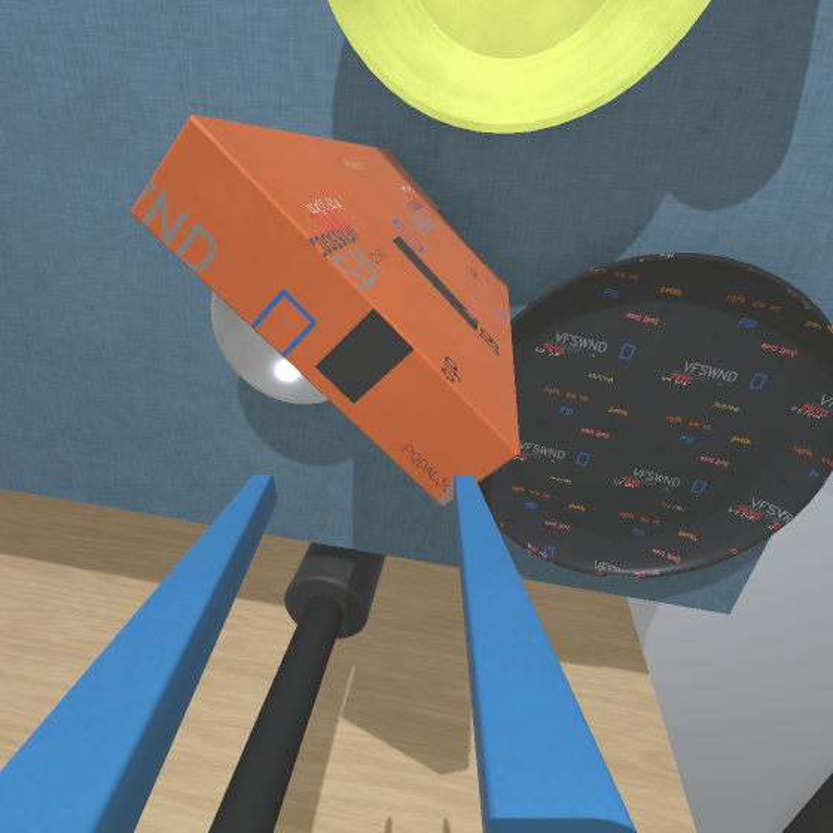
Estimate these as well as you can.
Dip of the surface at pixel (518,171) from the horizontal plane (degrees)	0
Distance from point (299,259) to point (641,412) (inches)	12.8
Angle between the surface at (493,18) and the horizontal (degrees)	0
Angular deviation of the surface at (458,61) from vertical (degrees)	44
